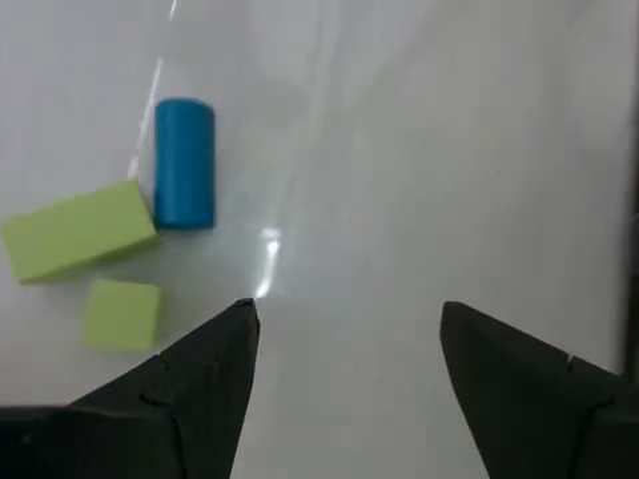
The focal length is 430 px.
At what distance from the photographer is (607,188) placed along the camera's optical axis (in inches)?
11.86

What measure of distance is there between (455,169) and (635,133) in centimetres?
15.2

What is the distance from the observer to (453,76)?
278 millimetres

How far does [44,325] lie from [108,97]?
0.120 metres

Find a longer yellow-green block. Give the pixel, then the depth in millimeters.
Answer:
(77, 230), 187 millimeters

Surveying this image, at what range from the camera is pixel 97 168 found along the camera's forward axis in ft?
0.721

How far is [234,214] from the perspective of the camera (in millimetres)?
235

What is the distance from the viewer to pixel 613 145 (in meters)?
0.306

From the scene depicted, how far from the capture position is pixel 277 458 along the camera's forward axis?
0.747 ft

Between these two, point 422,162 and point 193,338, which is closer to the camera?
point 193,338

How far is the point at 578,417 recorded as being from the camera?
2.35 inches

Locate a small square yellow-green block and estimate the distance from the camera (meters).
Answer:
[124, 316], 0.188 meters

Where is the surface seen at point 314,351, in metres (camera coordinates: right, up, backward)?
(-0.003, -0.062, -0.238)

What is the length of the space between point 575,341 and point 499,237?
3.42 inches

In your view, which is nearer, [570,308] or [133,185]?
[133,185]

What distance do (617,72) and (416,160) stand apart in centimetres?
17.8

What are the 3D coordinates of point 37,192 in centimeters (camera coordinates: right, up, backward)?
(-14.1, 2.4, -21.2)

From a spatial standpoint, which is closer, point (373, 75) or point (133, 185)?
point (133, 185)

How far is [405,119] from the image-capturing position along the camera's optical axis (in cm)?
26.7
